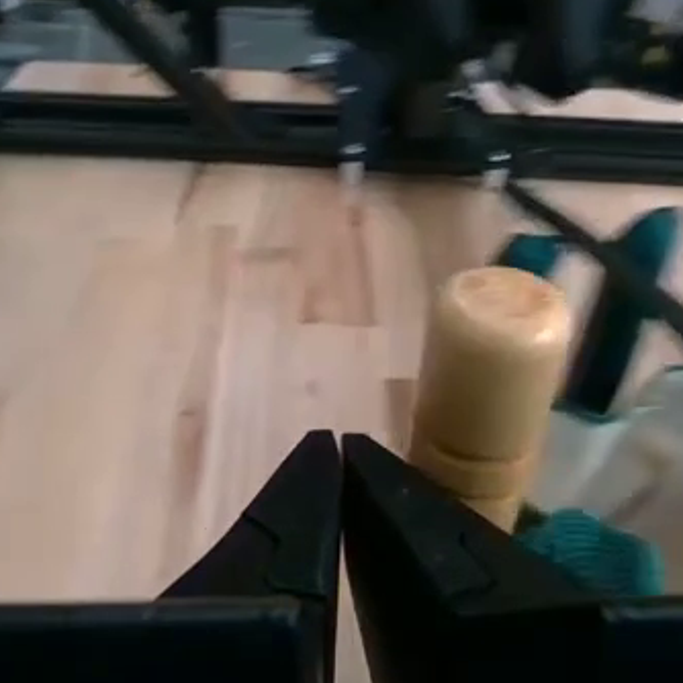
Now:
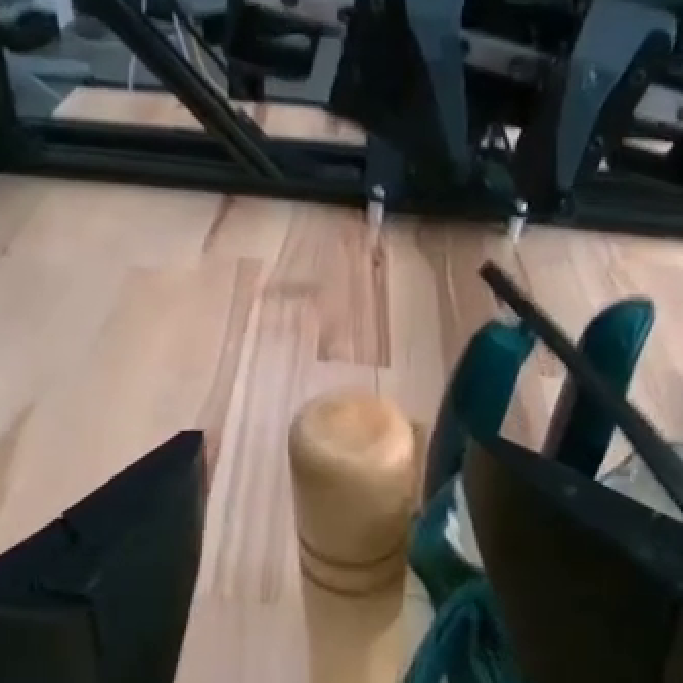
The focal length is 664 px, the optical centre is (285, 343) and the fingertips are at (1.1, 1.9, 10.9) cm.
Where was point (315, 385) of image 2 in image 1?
[301, 349]
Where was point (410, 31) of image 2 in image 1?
out of view
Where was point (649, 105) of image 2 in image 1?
[644, 5]
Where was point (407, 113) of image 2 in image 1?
[394, 9]
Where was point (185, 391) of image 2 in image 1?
[167, 363]
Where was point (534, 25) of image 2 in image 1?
out of view
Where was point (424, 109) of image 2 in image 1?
[413, 4]
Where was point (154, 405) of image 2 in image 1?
[136, 380]
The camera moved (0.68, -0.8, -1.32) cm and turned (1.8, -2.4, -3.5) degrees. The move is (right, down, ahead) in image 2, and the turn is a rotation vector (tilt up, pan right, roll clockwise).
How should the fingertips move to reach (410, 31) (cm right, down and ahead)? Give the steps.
In image 1: out of view, so can't triangulate
Estimated depth ~ 18.8 cm
Right of the camera = (x - centre x) * depth / focal length = (410 - 285) * 18.8 / 664 = 3.5 cm
Down from the camera = (y - centre y) * depth / focal length = (31 - 343) * 18.8 / 664 = -8.8 cm
Offset = (right, down, depth) - fingertips = (3.5, -8.8, 18.8) - (1.1, 1.9, 10.9) = (2.4, -10.7, 7.9) cm
Between the fingers? no
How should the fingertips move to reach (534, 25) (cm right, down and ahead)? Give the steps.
In image 1: out of view, so can't triangulate
Estimated depth ~ 21.5 cm
Right of the camera ~ 8.2 cm
Down from the camera ~ -10.4 cm
Offset = (right, down, depth) - fingertips = (8.2, -10.4, 21.5) - (1.1, 1.9, 10.9) = (7.1, -12.3, 10.6) cm
Between the fingers? no
